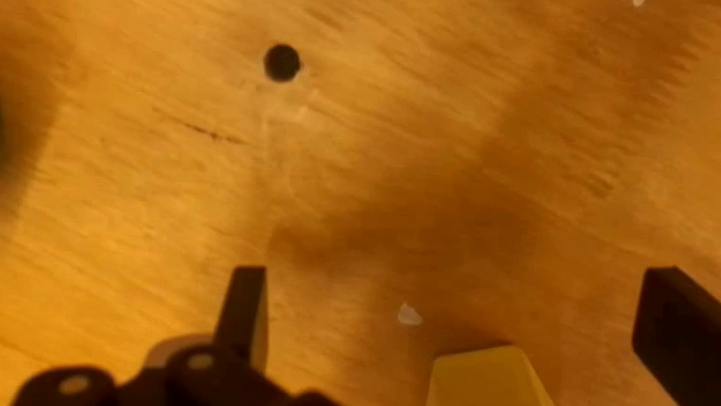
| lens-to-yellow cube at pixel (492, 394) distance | 16.9 cm |
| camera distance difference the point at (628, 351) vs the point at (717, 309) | 5.4 cm |
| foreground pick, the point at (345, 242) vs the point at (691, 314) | the point at (691, 314) |
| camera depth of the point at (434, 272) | 19.0 cm |
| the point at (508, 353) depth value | 18.8 cm |
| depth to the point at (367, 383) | 20.0 cm |
